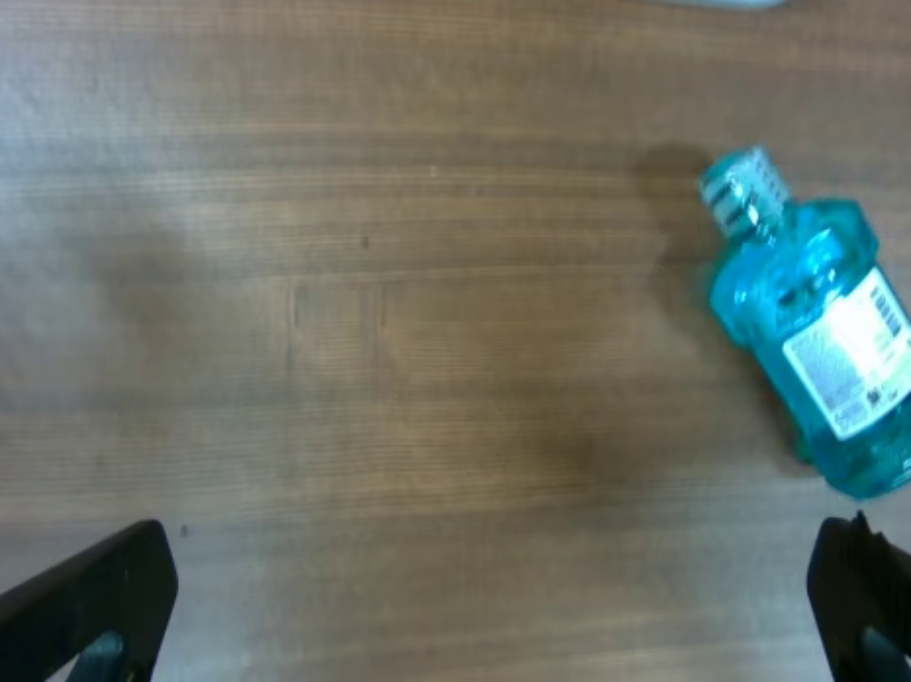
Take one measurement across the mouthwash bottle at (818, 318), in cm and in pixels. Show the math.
Actual span ≈ 6.7 cm
Opposite edges: (754, 355), (886, 280)
Apparent span = √((886 − 754)² + (355 − 280)²) = 152 px
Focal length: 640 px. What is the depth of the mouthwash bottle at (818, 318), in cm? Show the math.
Distance = focal length × actual span / apparent span = 640 × 6.7 / 152 = 28.2 cm
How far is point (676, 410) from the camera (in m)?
0.304
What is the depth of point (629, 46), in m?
0.282
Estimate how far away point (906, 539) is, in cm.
33.8
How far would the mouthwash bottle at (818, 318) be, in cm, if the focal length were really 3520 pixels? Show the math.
Distance = focal length × actual span / apparent span = 3520 × 6.7 / 152 = 155.2 cm
